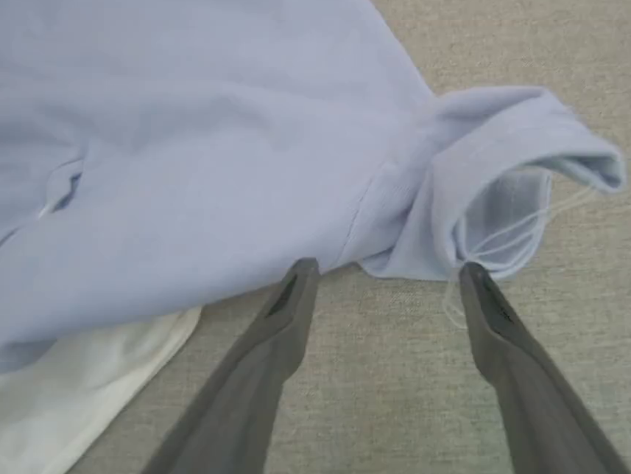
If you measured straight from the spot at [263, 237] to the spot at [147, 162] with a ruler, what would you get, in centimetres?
About 7.4 centimeters
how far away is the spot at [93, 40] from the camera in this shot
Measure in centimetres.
About 21.9 centimeters
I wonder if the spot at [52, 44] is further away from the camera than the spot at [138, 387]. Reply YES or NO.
YES
